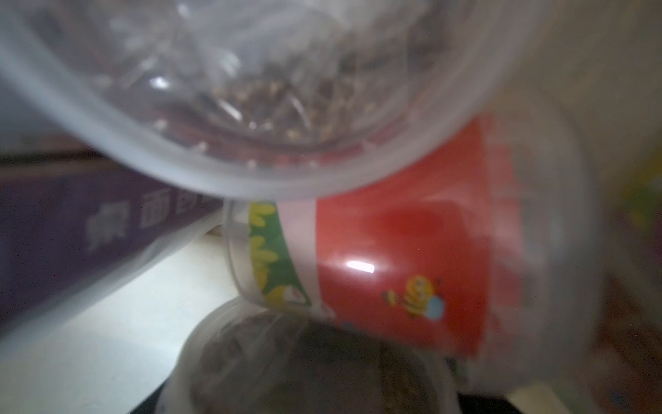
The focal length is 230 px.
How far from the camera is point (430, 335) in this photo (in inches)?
1.96

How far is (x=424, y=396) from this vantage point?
0.065 meters

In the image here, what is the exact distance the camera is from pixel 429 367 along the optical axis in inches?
2.63

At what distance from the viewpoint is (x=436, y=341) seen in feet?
0.165

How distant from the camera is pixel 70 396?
12.9 centimetres

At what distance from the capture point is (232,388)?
65mm

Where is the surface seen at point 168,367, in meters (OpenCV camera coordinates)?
(-0.081, 0.080, 0.119)

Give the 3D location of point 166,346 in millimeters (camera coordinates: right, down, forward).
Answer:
(-81, 70, 119)

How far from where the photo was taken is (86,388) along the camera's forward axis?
0.127m

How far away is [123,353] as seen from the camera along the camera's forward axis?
122 millimetres

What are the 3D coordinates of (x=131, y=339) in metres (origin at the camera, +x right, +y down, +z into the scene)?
(-0.101, 0.067, 0.121)

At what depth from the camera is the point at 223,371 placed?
69mm
